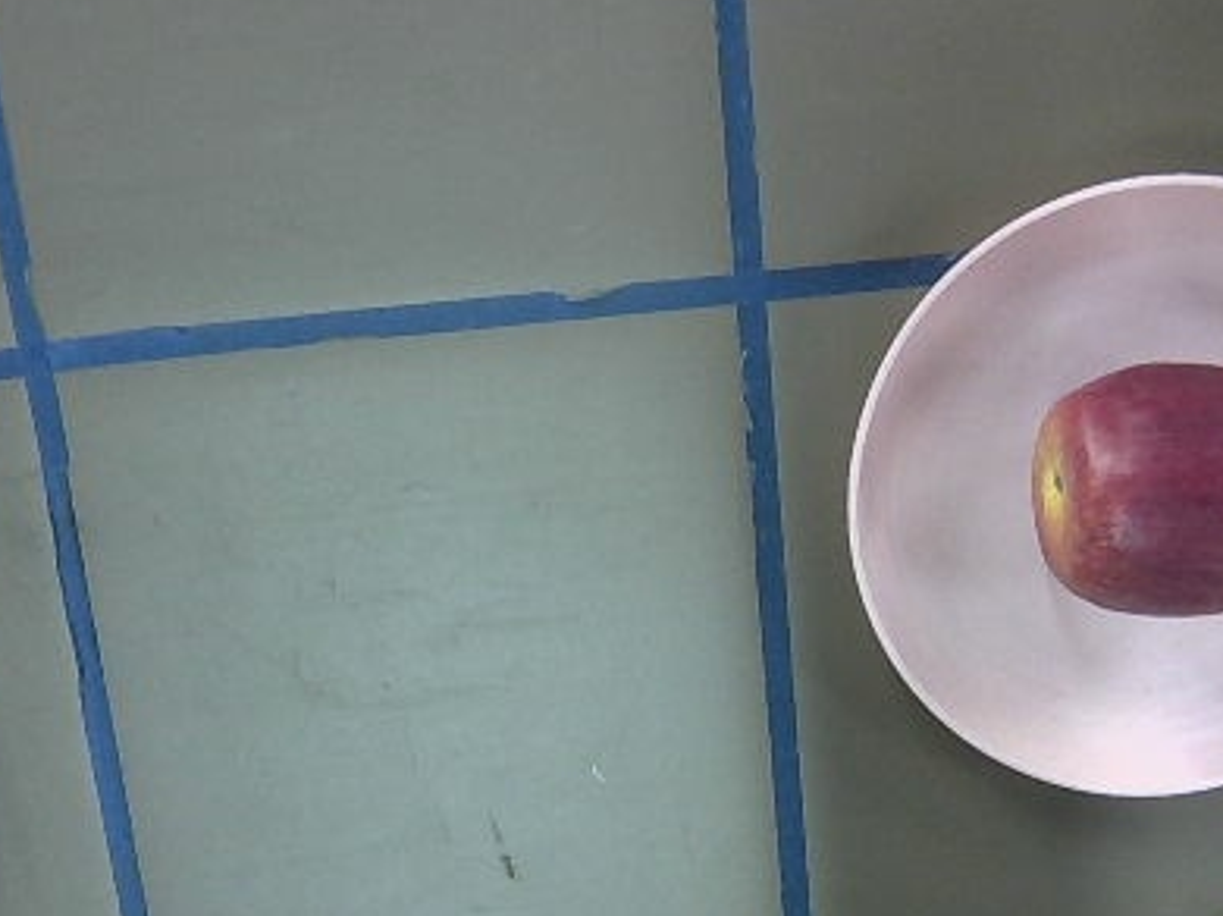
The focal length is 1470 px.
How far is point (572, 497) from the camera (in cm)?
49.1
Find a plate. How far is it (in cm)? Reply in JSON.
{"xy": [1139, 268], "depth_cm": 46.4}
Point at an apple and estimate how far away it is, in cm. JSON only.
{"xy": [1168, 468], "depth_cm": 41.0}
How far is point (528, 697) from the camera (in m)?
0.507
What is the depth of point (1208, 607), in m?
0.430
